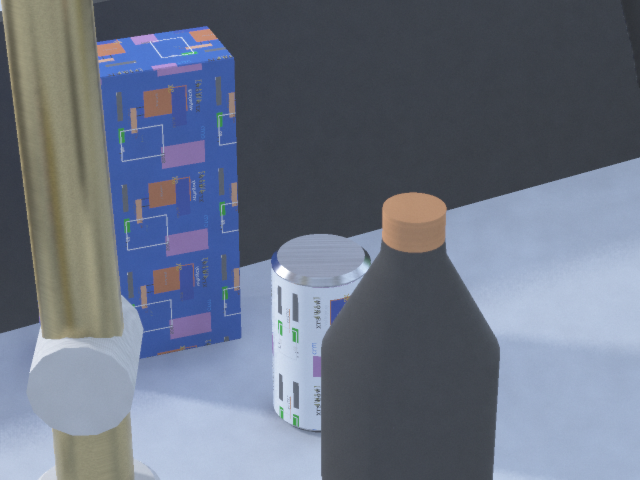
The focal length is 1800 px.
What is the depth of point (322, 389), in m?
0.887
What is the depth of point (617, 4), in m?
1.629
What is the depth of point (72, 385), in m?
1.031
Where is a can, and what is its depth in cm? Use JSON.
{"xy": [306, 315], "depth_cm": 117.0}
